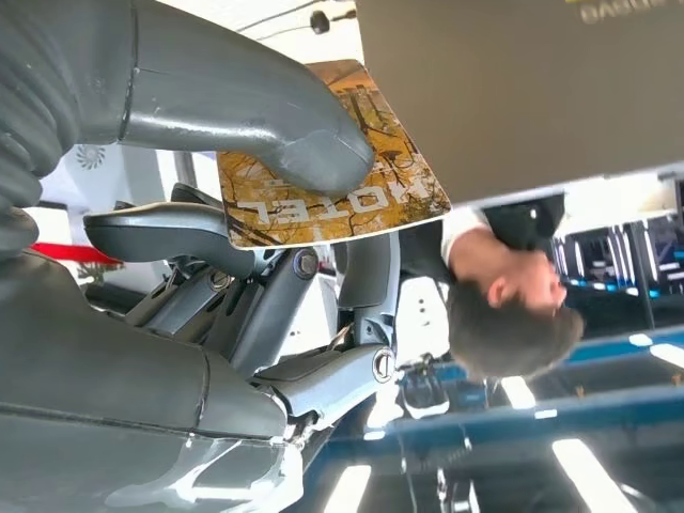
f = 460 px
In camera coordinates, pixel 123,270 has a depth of 54 in.
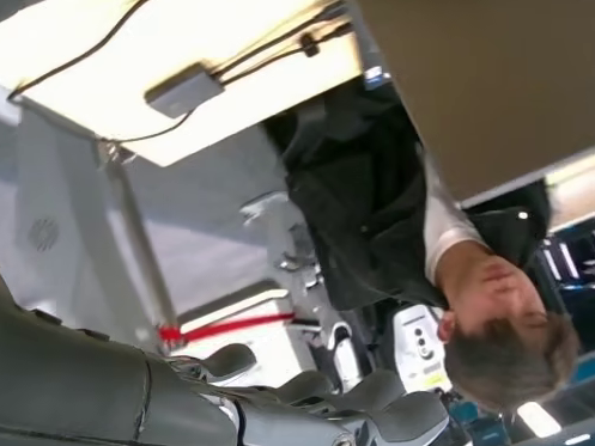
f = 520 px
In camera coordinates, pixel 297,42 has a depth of 21 in.
